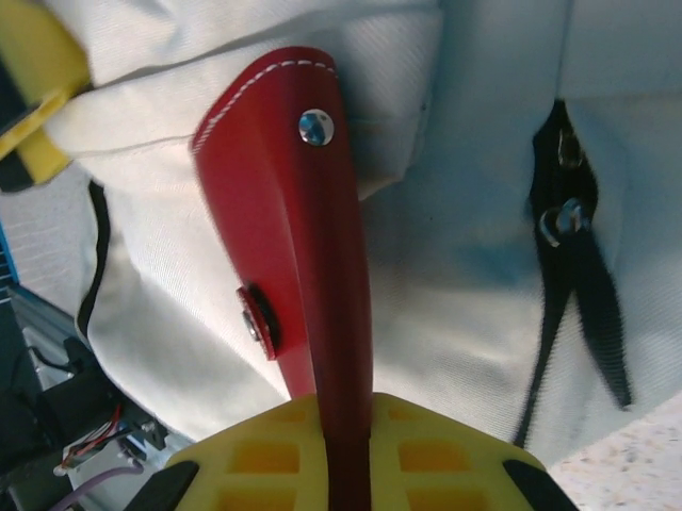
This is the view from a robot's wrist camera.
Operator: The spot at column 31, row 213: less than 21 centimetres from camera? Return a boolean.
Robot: false
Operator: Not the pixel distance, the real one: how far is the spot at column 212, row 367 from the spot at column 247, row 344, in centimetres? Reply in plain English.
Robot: The spot at column 212, row 367 and the spot at column 247, row 344 are 5.1 centimetres apart.
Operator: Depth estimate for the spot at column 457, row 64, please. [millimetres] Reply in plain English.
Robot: The distance between the lens and the spot at column 457, row 64 is 127 millimetres.
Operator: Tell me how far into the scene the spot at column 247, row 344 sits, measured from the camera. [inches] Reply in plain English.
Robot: Along the camera's viewing axis, the spot at column 247, row 344 is 7.4 inches out.
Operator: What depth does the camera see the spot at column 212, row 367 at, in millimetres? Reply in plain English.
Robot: The depth of the spot at column 212, row 367 is 225 millimetres.
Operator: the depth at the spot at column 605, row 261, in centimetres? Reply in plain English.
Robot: The spot at column 605, row 261 lies at roughly 12.7 centimetres from the camera.
